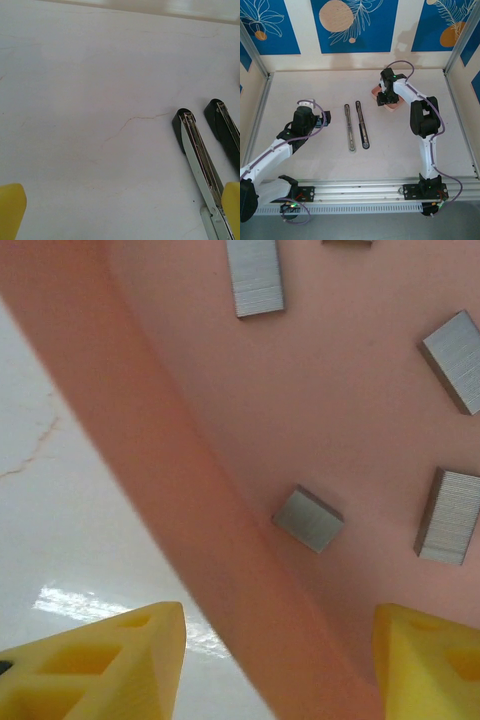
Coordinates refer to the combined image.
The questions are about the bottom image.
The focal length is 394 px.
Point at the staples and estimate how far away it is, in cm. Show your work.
Position in the image: (452, 515)
Edges: (437, 561), (464, 474)
Size in the image = sqrt((464 - 437)^2 + (561 - 474)^2) = 91 px
Physical size ≈ 2.6 cm
Distance = focal length * physical size / size in the image = 394 * 2.6 / 91 = 11.3 cm
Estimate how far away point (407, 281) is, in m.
0.101
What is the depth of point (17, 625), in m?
0.135
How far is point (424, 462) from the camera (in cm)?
11.2
